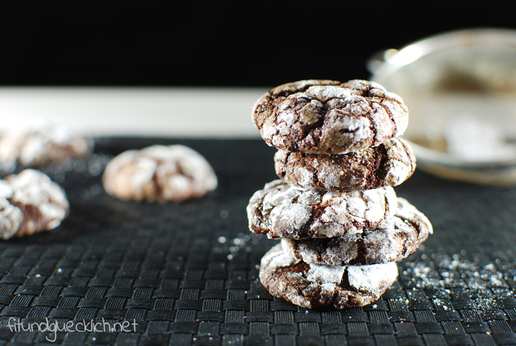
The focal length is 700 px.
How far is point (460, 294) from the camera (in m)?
0.257
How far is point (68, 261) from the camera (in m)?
0.282
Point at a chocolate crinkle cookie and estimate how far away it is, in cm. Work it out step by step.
Position in the image: (329, 116)
Opposite edges: (253, 118), (408, 113)
Apparent span = √((408 - 253)² + (118 - 113)²) = 155 px
Actual span ≈ 5.0 cm
Distance = focal length × actual span / apparent span = 700 × 5.0 / 155 = 22.6 cm
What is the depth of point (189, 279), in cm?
26.8
